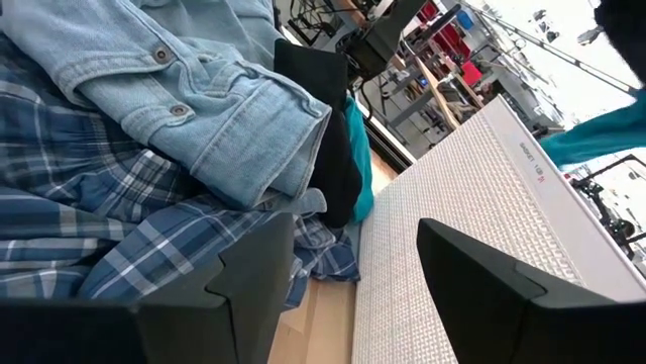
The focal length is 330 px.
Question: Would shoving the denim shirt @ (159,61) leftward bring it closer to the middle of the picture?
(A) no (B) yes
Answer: (A)

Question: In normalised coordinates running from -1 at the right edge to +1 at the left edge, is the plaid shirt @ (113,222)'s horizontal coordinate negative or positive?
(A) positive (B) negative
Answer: (A)

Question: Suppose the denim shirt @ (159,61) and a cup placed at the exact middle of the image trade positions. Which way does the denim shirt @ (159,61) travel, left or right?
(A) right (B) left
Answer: (A)

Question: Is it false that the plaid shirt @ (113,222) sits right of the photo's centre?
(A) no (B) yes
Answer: (B)

